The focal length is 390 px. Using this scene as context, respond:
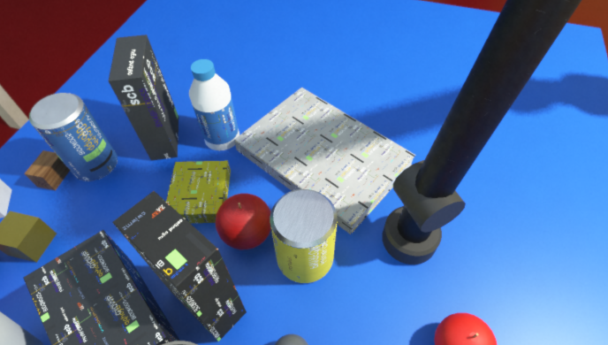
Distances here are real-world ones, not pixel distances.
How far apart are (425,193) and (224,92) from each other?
1.019 feet

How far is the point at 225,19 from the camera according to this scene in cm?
84.3

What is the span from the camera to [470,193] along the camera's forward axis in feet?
1.880

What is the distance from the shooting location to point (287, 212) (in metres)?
0.433

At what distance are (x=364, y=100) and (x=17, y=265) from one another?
566mm

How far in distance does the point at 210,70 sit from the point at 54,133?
0.697ft

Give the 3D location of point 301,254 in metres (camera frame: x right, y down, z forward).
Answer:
(-0.002, 0.088, 0.425)

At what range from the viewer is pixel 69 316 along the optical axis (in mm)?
395

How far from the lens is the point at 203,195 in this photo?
550 mm

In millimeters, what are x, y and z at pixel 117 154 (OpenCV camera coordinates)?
(-295, -28, 630)

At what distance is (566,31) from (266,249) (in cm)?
76.3

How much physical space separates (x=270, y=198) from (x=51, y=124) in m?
0.295

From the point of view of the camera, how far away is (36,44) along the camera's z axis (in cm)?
182.0

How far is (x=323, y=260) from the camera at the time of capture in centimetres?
45.7

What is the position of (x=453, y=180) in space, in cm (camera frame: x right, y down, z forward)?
(14.8, 0.9, 38.6)

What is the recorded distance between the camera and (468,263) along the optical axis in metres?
0.510

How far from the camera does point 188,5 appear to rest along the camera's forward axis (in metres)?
0.877
